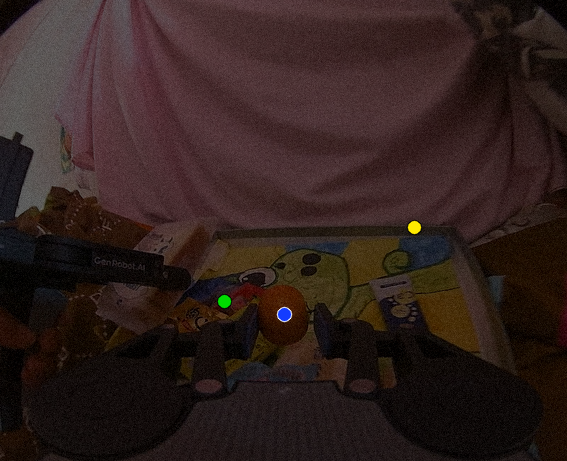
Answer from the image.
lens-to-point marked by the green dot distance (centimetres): 27.5
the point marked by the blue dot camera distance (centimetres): 13.0
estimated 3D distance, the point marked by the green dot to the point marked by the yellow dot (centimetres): 24.6
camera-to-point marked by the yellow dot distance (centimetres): 30.5
